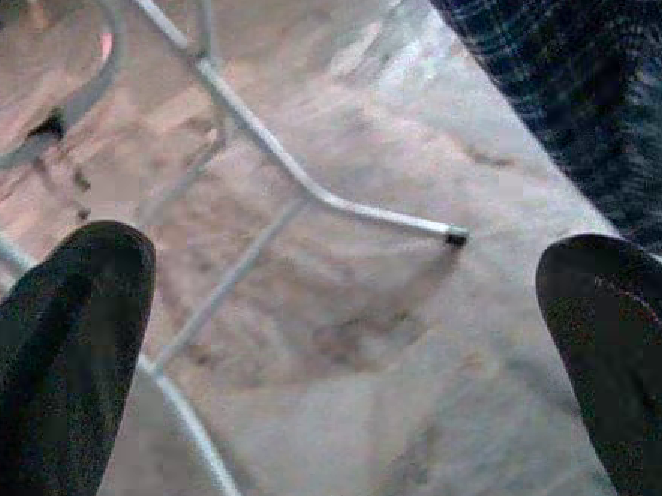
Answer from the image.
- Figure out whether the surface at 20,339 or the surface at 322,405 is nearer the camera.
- The surface at 20,339 is nearer the lens.
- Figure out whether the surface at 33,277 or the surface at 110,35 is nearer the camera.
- The surface at 33,277 is nearer the lens.
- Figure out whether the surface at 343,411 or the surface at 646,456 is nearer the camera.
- The surface at 646,456 is nearer the lens.
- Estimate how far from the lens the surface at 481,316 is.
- 83.6 cm or so.
